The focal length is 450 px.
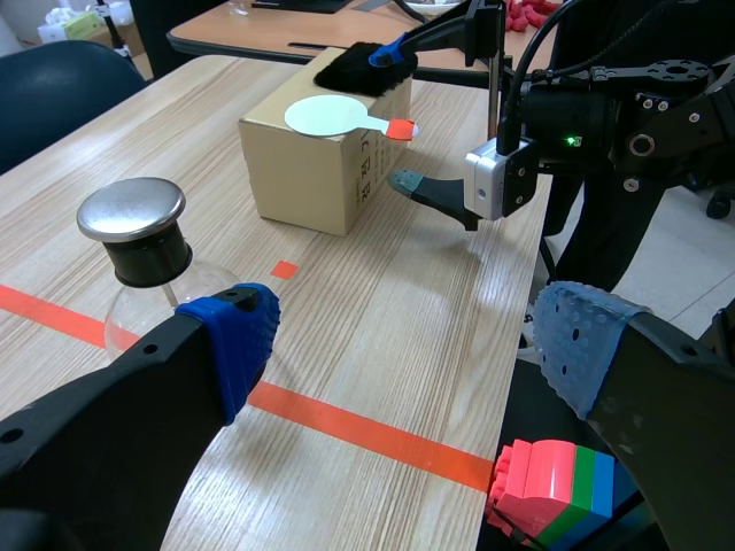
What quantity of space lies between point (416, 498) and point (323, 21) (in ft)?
2.810

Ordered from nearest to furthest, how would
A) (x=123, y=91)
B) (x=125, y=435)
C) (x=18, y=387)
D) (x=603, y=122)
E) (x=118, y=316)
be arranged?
(x=125, y=435)
(x=118, y=316)
(x=603, y=122)
(x=18, y=387)
(x=123, y=91)

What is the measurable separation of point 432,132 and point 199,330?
1.700 ft

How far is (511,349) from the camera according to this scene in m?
0.341

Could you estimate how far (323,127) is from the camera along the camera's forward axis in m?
0.364

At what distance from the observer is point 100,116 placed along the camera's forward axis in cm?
60.8

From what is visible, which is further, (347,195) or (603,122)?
(347,195)

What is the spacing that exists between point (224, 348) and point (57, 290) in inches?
14.69

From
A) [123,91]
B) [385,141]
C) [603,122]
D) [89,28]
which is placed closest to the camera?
[603,122]

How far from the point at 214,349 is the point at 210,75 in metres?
0.718

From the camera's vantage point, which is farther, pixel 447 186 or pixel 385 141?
pixel 385 141

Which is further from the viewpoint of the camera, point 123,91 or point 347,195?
point 123,91

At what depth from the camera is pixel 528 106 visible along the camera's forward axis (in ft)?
0.943

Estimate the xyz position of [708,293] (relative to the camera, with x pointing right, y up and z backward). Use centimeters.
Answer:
(103.2, -2.6, -136.9)

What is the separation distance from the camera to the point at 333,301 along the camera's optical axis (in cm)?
37.6

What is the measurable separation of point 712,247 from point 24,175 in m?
1.841

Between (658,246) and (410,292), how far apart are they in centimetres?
147.2

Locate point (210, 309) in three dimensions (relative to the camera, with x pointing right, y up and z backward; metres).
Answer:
(-0.036, -0.005, -0.100)

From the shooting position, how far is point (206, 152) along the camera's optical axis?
21.22 inches

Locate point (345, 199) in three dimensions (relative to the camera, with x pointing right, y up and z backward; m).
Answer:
(-0.023, 0.075, -0.397)

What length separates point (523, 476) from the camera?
242mm

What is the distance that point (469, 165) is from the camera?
271 millimetres

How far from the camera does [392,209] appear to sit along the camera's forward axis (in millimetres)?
458
